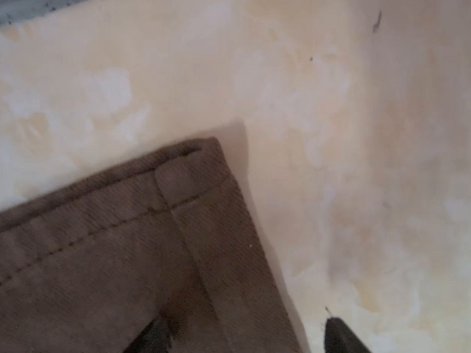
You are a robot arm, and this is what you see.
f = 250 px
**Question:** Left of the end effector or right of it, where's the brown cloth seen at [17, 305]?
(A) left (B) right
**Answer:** A

